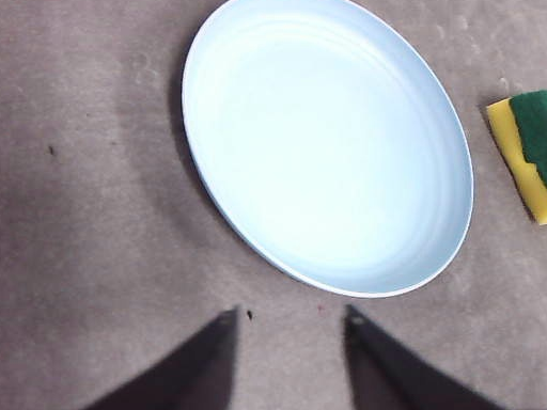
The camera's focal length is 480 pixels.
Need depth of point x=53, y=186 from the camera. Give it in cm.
23.1 cm.
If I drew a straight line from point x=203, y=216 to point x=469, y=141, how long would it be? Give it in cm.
23.6 cm.
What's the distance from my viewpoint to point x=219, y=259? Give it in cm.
25.3 cm.
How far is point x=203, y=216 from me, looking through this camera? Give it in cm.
25.8 cm.
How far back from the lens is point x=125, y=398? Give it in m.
0.083 m.
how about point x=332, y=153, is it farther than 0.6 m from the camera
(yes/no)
No.
